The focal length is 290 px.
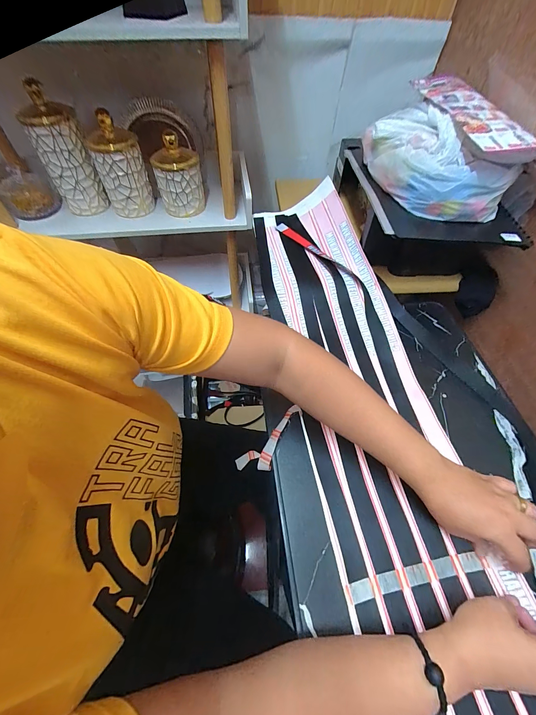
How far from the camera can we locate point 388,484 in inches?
15.19

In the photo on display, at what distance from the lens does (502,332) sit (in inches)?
24.23

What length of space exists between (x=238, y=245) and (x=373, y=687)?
128.5 cm

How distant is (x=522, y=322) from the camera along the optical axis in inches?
22.52

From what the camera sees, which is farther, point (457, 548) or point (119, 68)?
point (119, 68)

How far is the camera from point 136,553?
0.906ft

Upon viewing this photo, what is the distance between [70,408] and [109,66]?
99.3 cm

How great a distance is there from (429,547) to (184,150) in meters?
0.87

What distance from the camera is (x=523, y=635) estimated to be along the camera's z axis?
0.26 m

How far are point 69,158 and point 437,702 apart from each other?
1.03 meters

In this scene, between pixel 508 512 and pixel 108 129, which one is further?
pixel 108 129

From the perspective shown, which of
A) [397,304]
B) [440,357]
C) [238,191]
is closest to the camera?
[440,357]

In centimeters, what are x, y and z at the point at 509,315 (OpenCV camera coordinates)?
(49.5, -8.7, 59.9)

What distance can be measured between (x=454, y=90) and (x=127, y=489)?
82.1 centimetres

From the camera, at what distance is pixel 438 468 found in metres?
0.32

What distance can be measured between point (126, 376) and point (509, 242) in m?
0.60

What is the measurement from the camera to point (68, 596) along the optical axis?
8.11 inches

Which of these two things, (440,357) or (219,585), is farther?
(219,585)

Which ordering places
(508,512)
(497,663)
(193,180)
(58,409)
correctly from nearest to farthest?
(58,409)
(497,663)
(508,512)
(193,180)

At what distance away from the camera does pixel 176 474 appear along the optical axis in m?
0.35

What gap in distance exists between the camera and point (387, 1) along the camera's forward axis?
0.69 meters

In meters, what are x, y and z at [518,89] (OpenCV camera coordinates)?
(0.447, -0.478, 0.521)

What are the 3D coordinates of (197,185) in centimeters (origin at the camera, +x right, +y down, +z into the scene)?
(-16.9, -41.5, 70.3)
